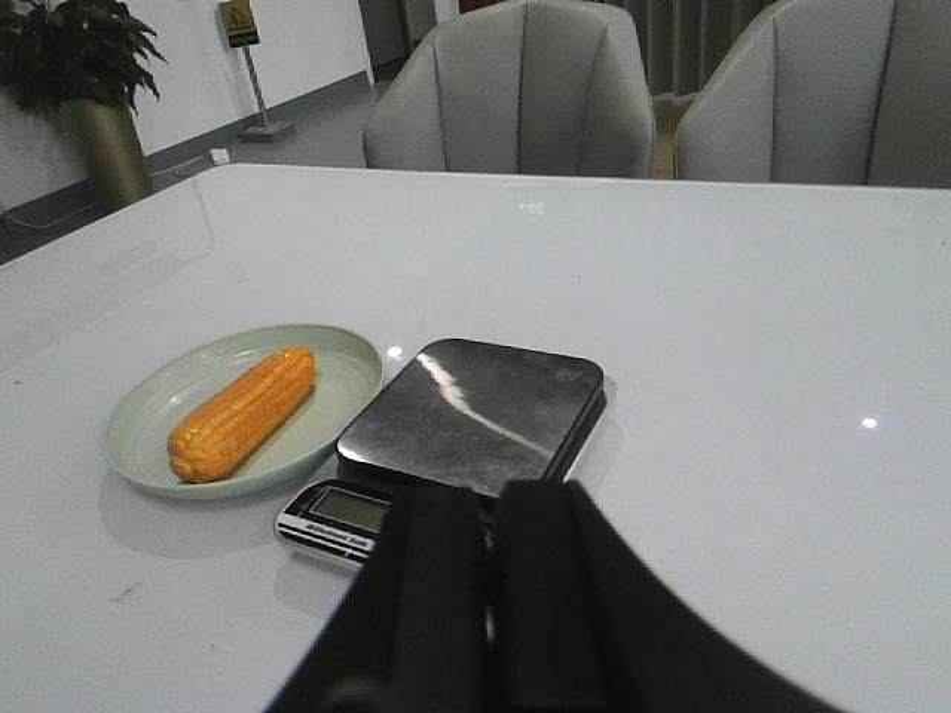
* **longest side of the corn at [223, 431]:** 130 mm.
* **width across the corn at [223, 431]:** 45 mm.
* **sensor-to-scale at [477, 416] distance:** 451 mm.
